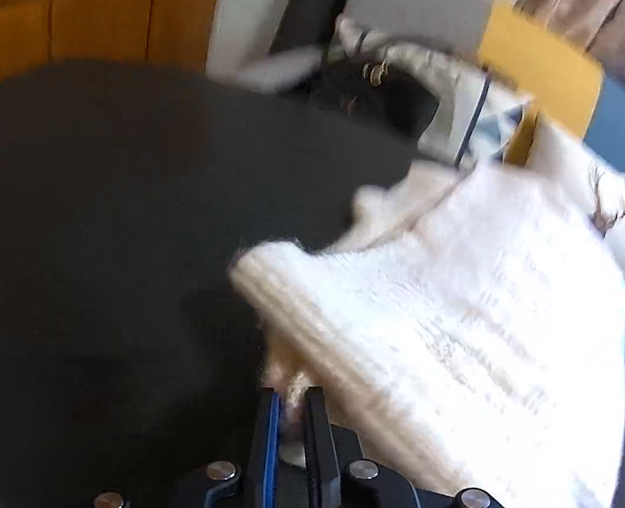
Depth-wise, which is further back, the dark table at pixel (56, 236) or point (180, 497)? dark table at pixel (56, 236)
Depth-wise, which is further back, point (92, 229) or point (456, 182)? point (456, 182)
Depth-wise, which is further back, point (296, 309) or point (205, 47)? point (205, 47)
